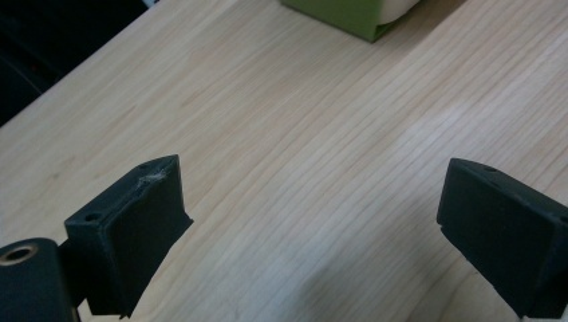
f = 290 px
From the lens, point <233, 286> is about 140mm away.
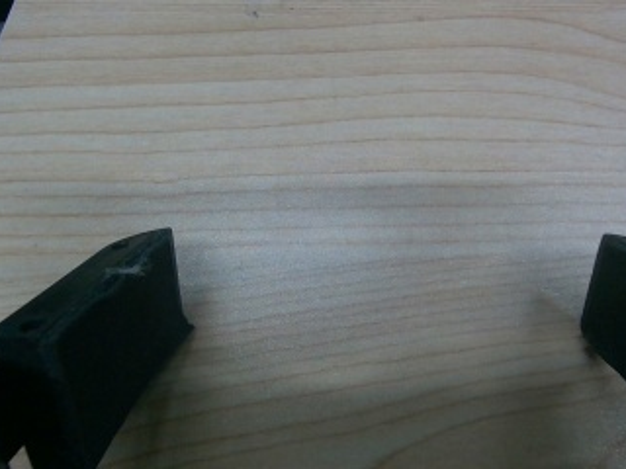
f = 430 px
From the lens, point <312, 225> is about 111mm away.
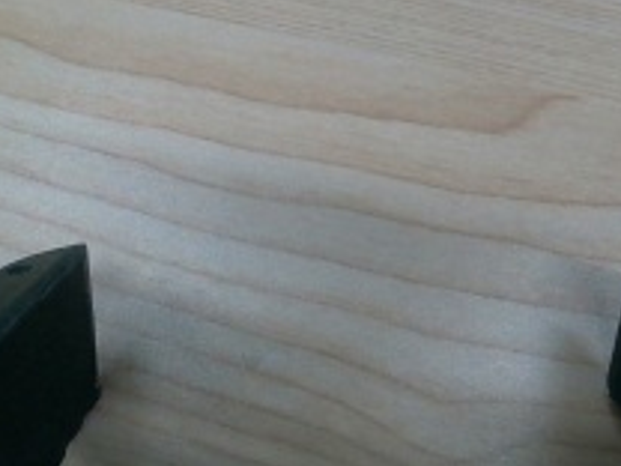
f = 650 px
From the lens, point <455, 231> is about 115mm away.
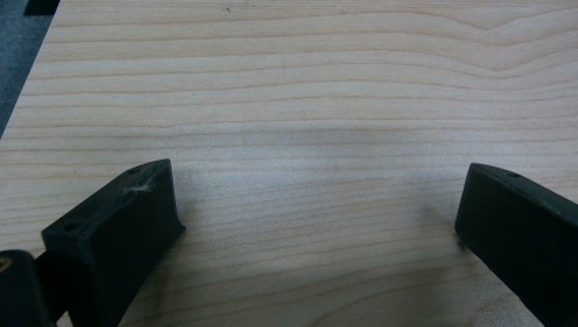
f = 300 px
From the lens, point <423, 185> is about 106mm away.
